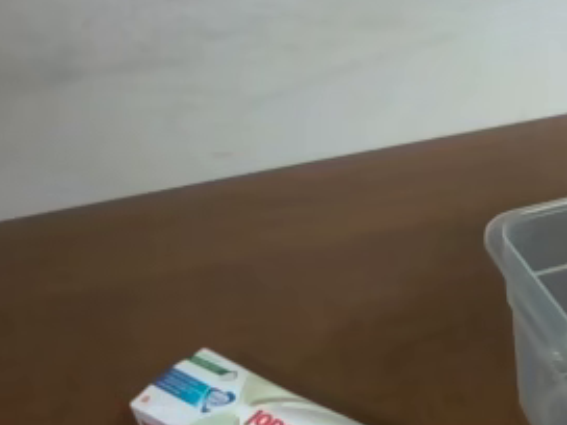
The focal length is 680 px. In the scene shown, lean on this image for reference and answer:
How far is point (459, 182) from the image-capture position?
1.771 ft

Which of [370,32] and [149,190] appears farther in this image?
[149,190]

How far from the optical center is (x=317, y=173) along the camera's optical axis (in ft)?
1.993

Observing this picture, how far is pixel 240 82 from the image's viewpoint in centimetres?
59.4

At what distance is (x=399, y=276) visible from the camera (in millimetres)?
439

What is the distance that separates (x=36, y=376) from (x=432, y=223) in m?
0.283

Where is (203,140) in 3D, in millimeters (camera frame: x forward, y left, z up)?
(615, 70, 64)

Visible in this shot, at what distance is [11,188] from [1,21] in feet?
0.476

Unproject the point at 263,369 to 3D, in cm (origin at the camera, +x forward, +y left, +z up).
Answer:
(38.6, 1.0, -9.0)

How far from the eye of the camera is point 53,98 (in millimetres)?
595

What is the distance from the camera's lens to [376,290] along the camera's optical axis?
43.0 centimetres

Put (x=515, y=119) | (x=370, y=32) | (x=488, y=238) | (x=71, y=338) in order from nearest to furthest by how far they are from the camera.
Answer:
(x=488, y=238) → (x=71, y=338) → (x=370, y=32) → (x=515, y=119)

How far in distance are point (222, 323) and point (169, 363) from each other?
43mm

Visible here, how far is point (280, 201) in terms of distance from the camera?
570mm

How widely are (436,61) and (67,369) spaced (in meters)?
0.391

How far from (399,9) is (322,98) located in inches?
3.98

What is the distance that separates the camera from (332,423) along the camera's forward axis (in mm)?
297

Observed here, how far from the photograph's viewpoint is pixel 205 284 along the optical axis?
478mm

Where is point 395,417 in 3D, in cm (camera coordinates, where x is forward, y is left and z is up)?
(33.2, -5.6, -10.3)

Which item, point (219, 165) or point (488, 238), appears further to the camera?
point (219, 165)

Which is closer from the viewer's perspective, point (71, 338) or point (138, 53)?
point (71, 338)

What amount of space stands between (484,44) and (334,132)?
0.505 feet

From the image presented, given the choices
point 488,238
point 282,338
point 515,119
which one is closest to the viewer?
point 488,238
